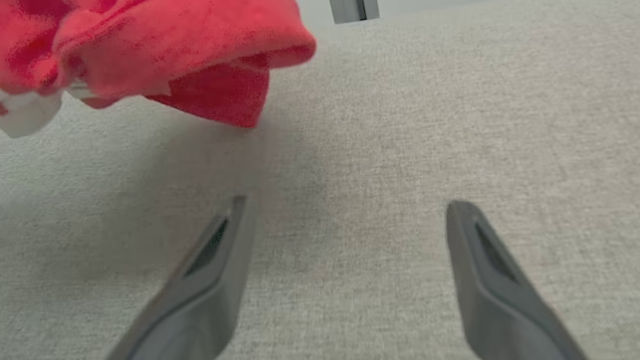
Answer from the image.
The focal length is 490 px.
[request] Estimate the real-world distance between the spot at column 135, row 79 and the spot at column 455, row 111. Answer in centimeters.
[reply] Approximately 15.8 cm
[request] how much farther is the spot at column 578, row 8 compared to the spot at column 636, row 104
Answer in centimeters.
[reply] Approximately 9.7 cm
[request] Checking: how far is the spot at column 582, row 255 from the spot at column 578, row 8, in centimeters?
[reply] Approximately 21.8 cm
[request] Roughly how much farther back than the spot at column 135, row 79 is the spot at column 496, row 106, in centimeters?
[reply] Approximately 10.8 cm
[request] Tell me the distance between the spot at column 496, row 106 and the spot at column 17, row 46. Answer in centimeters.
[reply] Approximately 19.1 cm
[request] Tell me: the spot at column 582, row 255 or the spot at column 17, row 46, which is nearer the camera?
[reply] The spot at column 17, row 46
